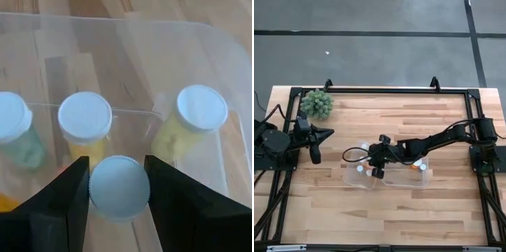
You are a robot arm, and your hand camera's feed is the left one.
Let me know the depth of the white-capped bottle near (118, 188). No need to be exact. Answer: About 9 cm from the camera.
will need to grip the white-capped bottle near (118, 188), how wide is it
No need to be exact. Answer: Around 2 cm across.
